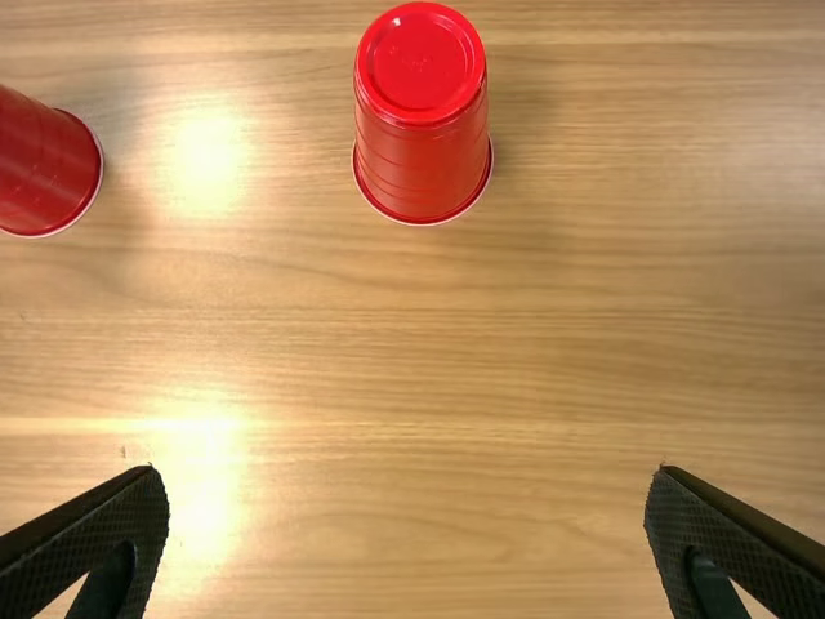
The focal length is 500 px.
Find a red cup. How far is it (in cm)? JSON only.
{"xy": [422, 155], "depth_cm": 25.8}
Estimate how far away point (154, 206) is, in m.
0.352
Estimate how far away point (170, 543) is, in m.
0.328
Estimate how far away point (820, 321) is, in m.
0.324
